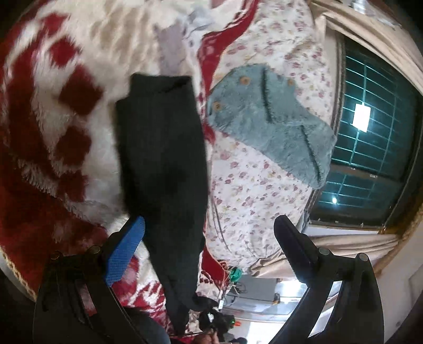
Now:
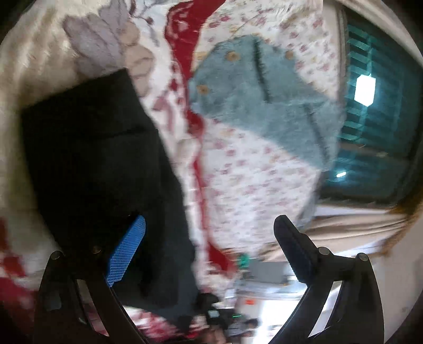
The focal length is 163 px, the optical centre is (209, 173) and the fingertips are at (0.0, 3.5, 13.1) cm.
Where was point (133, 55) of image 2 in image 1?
[183, 68]
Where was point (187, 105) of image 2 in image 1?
[206, 117]
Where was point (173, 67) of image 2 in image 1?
[201, 83]
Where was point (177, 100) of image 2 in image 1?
[201, 110]
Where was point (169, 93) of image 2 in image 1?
[198, 103]
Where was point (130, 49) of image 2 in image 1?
[181, 63]
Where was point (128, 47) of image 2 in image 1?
[180, 62]
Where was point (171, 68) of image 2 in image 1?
[200, 84]
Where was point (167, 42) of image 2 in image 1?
[198, 62]
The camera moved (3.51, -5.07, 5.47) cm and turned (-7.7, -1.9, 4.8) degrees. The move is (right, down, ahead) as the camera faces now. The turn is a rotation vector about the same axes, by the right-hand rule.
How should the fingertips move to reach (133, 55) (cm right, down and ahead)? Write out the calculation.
Match in image 1: (183, 68)
Lens distortion: too large to triangulate
Depth by eye ≈ 12.4 cm
Right of the camera ≈ -7.9 cm
Down from the camera ≈ -12.4 cm
From the fingertips = (right, down, depth) - fingertips = (-7.9, -12.4, 12.4) - (0.0, 3.5, 13.1) = (-7.9, -15.9, -0.7) cm
Between the fingers? no
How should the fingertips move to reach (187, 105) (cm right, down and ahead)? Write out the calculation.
Match in image 1: (206, 117)
Lens distortion: too large to triangulate
Depth by eye ≈ 31.6 cm
Right of the camera ≈ -4.5 cm
Down from the camera ≈ -14.0 cm
From the fingertips = (right, down, depth) - fingertips = (-4.5, -14.0, 31.6) - (0.0, 3.5, 13.1) = (-4.5, -17.5, 18.5) cm
Between the fingers? no
